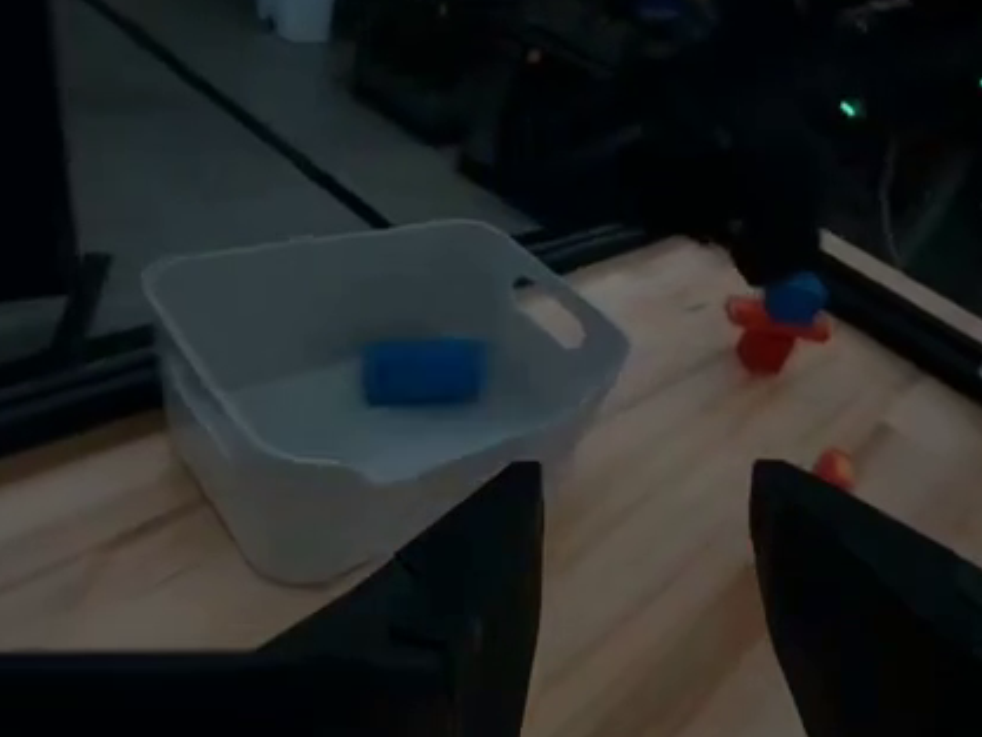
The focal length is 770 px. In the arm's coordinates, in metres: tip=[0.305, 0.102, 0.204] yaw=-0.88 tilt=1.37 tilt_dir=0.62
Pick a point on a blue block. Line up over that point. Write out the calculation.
Blue block: pixel (422, 370)
Spot straight below the gripper: below the image
Offset right in the image ≈ -0.044 m
Offset up in the image ≈ 0.267 m
Image right, in the arm's axes = (cos(yaw), sin(yaw)) = (cos(-0.88), sin(-0.88)) = (0.637, -0.771)
Image up, in the arm's axes = (-sin(yaw), cos(yaw)) = (0.771, 0.637)
Move = offset right * image right + offset up * image up = -0.044 * (0.637, -0.771) + 0.267 * (0.771, 0.637) = (0.178, 0.204) m
New position = tip + move = (0.305, 0.102) + (0.178, 0.204) = (0.483, 0.306) m
Length of the move = sqrt(0.178^2 + 0.204^2) = 0.271 m
Lined up already (within 0.02 m)? 0.271 >= 0.02, so no
